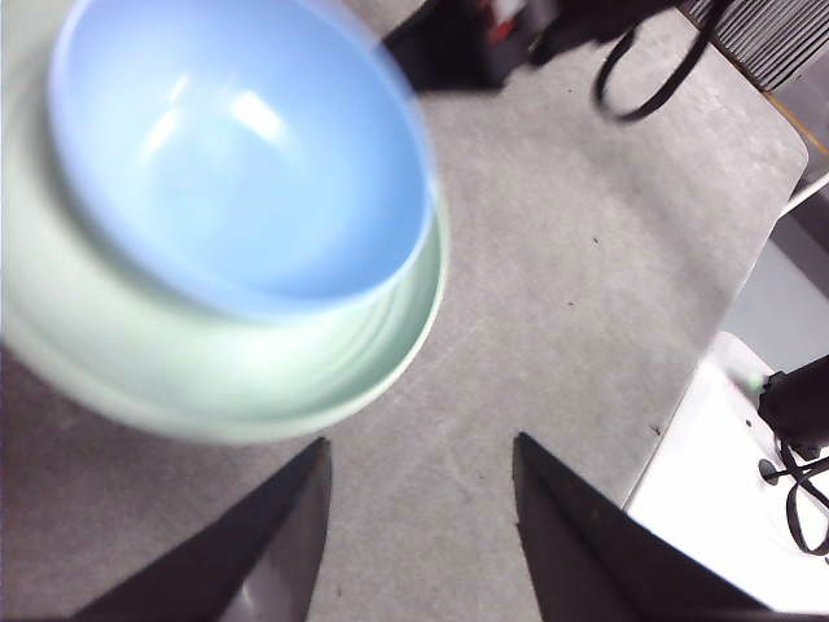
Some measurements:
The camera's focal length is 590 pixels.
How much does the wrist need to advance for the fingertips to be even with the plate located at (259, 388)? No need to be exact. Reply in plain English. Only counting the approach direction, the plate located at (259, 388) is forward of the fingertip plane by 10cm.
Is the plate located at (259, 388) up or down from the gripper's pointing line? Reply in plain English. For pointing at the plate located at (259, 388), the required vertical shift in the gripper frame is down.
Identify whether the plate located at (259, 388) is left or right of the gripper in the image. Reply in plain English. To reach the plate located at (259, 388), the hand has to go left.
